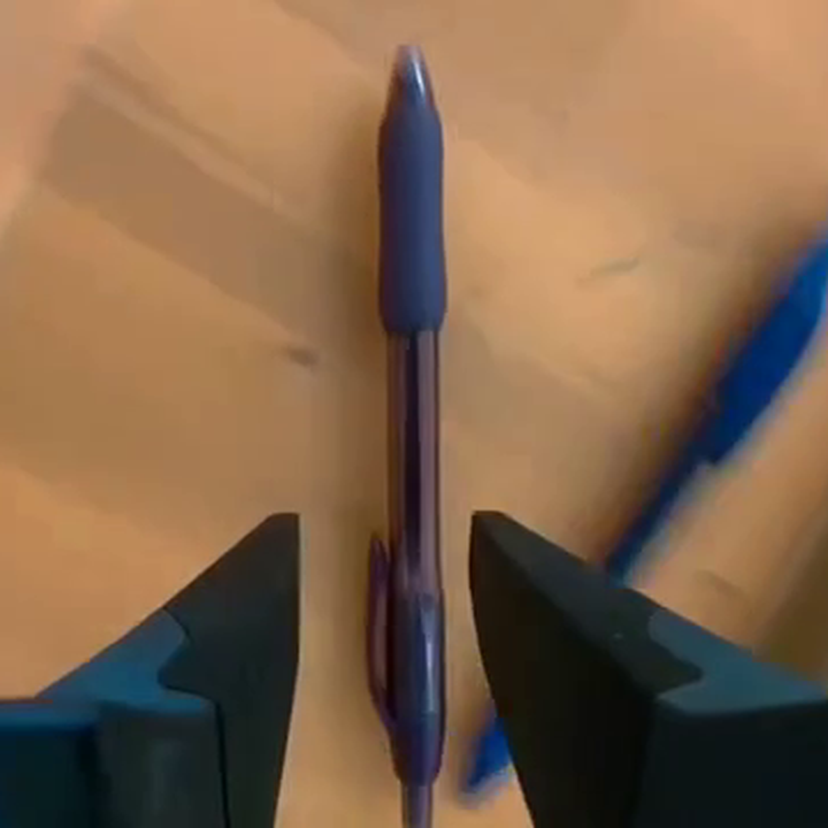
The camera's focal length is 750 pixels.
Q: How far does the TCP still need to travel forward to reach the level of the blue pen near x=725, y=438?
A: 1.7 inches along the approach axis.
Q: Would the gripper still be short of the purple pen near x=408, y=254 after advancing 2 inches in the direction it points?
A: Nope
Q: What planar move lines the claw up with the purple pen near x=408, y=254, no forward motion?
A: That's 0.1 inches right and 1.5 inches up.
Q: State the lateral offset of the blue pen near x=725, y=438 with respect to the gripper tips.
A: Probably 2.8 inches right.
